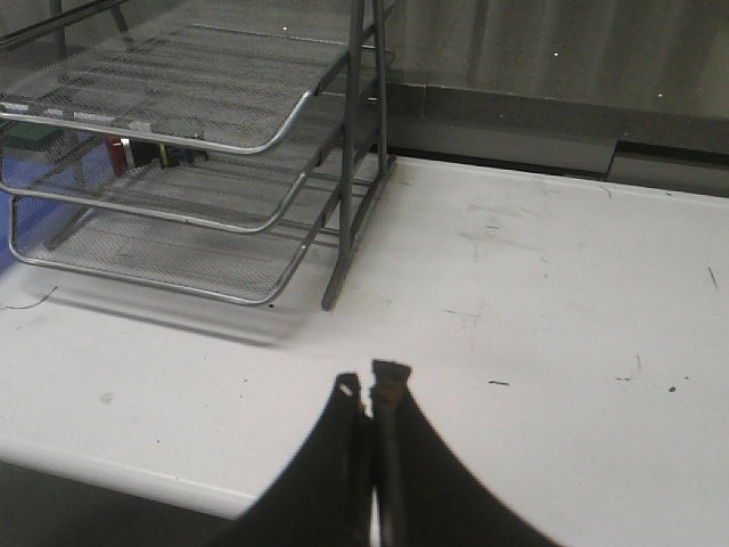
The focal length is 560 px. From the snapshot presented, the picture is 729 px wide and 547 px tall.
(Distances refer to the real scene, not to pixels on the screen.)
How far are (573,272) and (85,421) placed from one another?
426mm

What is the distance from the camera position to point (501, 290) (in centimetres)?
51.0

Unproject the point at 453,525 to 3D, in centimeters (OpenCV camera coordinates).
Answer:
(1.0, 3.0, 6.4)

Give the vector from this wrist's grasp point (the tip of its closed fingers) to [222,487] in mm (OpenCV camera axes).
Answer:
(-90, 110, 237)

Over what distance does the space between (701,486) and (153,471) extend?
13.81 inches

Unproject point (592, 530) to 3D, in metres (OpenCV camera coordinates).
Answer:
(0.138, 0.161, 0.338)

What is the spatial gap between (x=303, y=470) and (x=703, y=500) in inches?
14.78

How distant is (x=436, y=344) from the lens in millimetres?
455

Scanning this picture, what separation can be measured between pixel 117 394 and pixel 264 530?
0.385 meters

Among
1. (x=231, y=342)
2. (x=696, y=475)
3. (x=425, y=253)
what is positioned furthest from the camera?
(x=425, y=253)

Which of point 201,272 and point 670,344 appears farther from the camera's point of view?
point 201,272

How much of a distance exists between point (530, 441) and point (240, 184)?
0.397 metres

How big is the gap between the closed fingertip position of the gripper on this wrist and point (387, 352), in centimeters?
33.4

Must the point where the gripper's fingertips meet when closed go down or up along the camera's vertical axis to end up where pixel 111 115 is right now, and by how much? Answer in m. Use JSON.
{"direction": "up", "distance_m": 0.138}

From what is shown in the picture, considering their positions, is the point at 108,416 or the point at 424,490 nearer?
the point at 424,490

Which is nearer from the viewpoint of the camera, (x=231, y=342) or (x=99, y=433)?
(x=99, y=433)

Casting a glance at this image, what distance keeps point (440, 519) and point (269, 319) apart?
416 millimetres

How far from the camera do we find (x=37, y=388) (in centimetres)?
40.9

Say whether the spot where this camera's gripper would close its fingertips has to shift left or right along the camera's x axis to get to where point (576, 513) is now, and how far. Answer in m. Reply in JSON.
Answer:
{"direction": "right", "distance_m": 0.129}

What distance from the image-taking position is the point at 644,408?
409 millimetres

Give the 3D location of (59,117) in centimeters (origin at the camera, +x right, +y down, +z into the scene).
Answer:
(-21.8, -10.3, 40.9)

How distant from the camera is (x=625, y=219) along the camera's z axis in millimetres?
605

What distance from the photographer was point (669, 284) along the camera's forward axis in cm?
52.1

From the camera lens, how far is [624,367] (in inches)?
17.32

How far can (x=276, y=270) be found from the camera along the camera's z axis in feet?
1.702

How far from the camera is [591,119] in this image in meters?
0.618

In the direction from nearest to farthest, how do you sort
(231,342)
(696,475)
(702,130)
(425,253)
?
(696,475)
(231,342)
(425,253)
(702,130)
